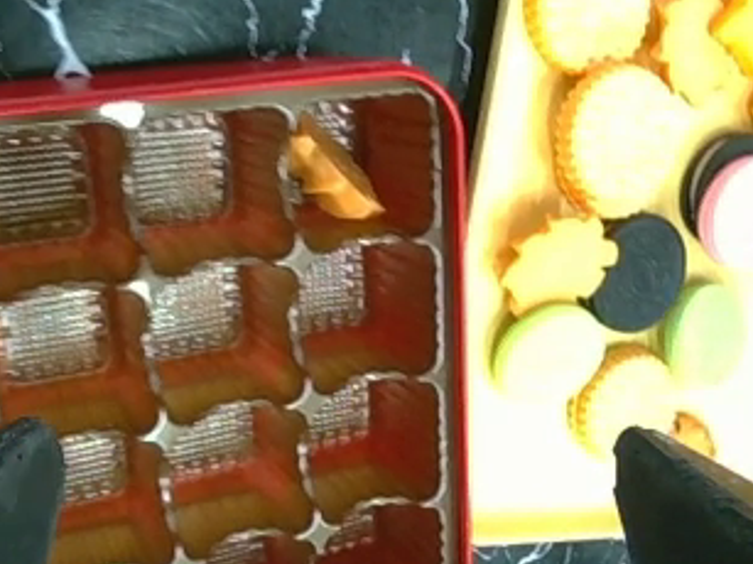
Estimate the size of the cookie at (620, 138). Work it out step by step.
Actual span ≈ 5.1 cm
Edge pixels: (569, 200), (666, 83)
Apparent span = √((666 - 569)² + (200 - 83)²) = 152 px
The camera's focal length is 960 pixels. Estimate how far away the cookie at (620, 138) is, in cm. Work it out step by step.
Distance = focal length × actual span / apparent span = 960 × 5.1 / 152 = 32.2 cm
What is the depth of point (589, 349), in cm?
35.5
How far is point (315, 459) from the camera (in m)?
0.33
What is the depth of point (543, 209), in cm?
34.6
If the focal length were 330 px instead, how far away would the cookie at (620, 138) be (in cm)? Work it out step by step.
Distance = focal length × actual span / apparent span = 330 × 5.1 / 152 = 11.1 cm
